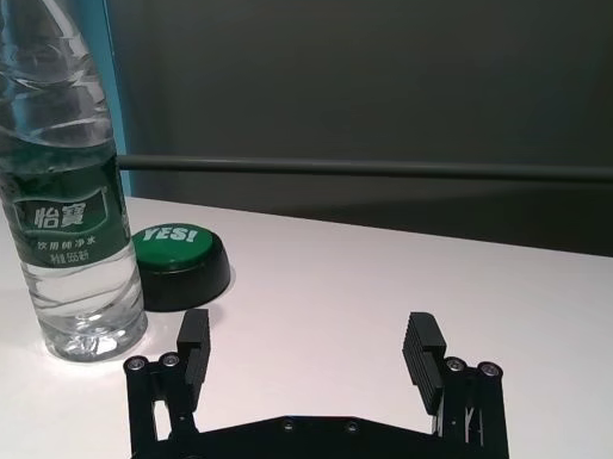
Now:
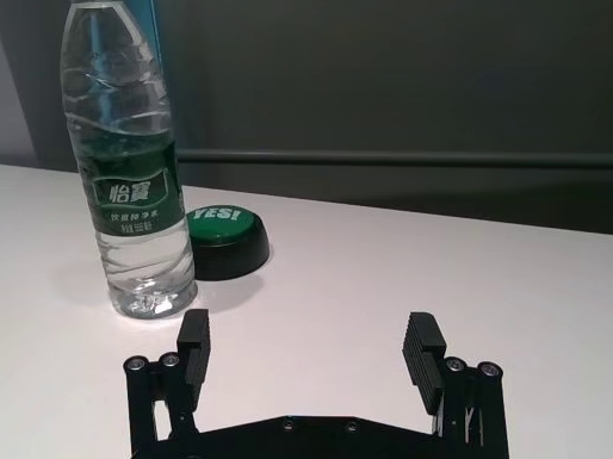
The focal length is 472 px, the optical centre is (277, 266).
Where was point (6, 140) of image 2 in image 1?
out of view
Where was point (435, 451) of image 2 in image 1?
on the gripper
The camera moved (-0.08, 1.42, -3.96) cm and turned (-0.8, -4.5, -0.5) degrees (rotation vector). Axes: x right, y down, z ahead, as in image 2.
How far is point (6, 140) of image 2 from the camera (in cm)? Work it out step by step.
In image 1: out of view, so can't triangulate
Estimated depth: about 63.7 cm
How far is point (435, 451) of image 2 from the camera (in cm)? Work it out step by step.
In image 1: it moves with the camera, so can't triangulate
Estimated depth: about 10.6 cm
